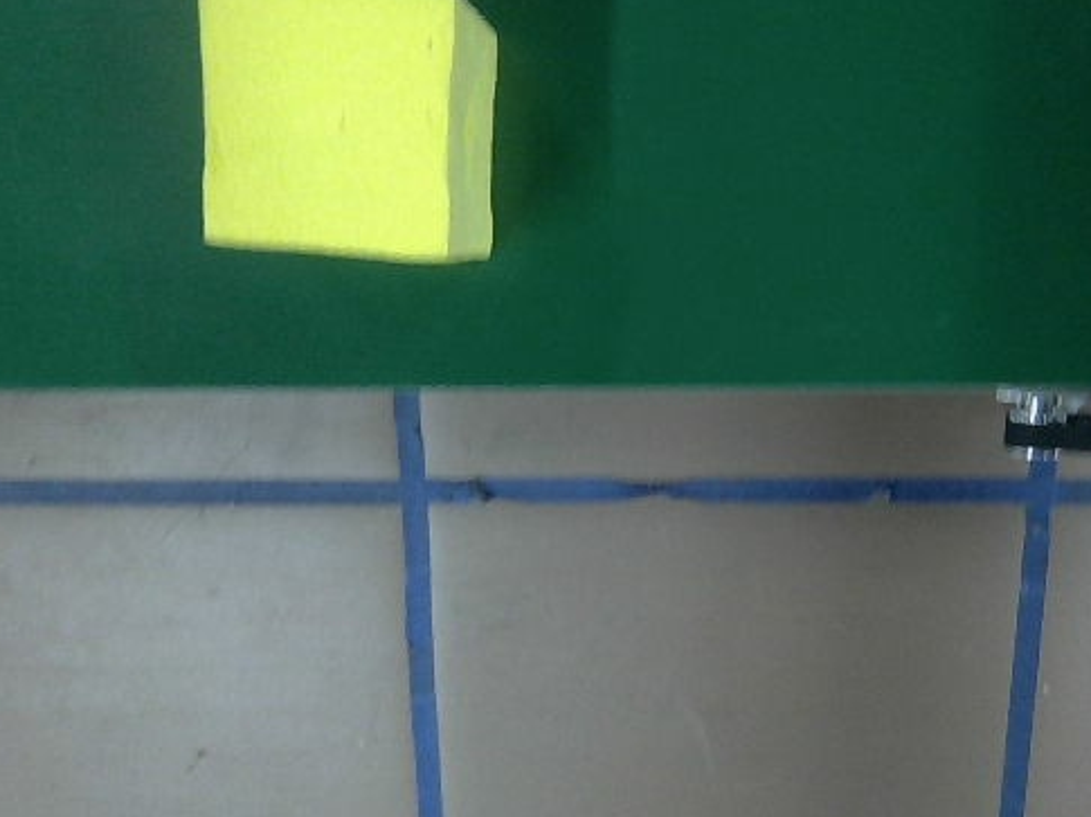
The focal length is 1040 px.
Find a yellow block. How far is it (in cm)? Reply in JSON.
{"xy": [343, 113], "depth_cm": 25.3}
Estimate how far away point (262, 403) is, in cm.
39.1
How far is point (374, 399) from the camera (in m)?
0.390
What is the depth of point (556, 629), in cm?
41.0
